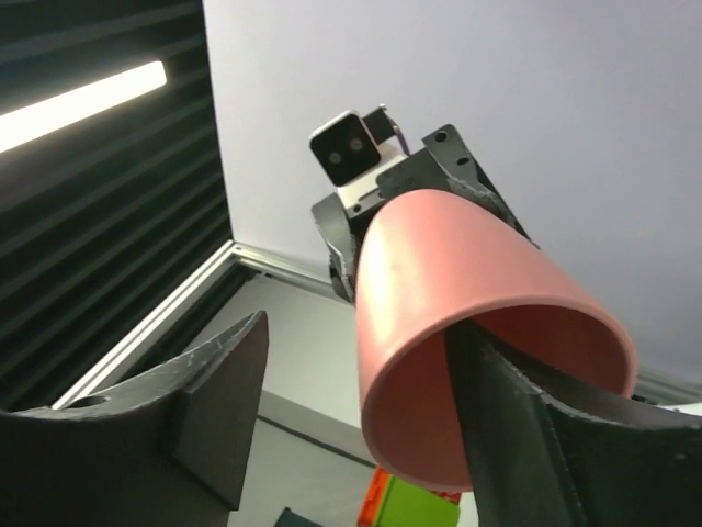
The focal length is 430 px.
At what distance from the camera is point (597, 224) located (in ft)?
2.016

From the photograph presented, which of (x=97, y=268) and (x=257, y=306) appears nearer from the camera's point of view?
(x=97, y=268)

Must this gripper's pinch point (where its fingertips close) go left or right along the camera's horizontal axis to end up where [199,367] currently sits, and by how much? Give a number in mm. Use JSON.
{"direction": "left", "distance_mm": 34}

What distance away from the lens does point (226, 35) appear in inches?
25.88

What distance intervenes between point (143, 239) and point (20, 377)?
834mm

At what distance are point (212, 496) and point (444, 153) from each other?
0.220 metres

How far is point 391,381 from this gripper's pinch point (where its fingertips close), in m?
0.025

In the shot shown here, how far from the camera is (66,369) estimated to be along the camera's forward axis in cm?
207.8

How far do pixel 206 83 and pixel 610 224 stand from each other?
7.930 ft

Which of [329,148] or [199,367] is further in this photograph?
[329,148]

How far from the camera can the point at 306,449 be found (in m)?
2.693

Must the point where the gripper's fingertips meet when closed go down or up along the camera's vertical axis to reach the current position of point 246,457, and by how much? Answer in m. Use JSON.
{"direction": "down", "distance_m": 0.035}

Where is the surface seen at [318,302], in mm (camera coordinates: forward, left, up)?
(3189, 302, -238)

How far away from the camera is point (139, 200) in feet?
7.037

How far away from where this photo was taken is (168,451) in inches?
2.85

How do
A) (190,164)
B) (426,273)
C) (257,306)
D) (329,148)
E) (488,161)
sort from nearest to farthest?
(426,273) < (329,148) < (488,161) < (190,164) < (257,306)

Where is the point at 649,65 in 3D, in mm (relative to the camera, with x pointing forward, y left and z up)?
(483, -329, 232)

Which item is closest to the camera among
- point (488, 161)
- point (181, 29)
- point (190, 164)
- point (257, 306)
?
point (488, 161)

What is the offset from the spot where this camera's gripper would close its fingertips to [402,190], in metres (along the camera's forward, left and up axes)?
(0.128, -0.028, 0.069)

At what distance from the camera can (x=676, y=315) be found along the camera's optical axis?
25.75 inches

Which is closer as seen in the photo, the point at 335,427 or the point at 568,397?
the point at 568,397

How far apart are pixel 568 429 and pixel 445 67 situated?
587 millimetres

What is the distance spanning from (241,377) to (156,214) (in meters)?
2.437

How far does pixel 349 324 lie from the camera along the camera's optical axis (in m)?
3.043

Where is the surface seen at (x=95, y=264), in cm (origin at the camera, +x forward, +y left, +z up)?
(200.6, 123.7, 2.9)

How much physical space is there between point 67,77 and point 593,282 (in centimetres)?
202.5

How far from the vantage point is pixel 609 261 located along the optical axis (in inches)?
25.28
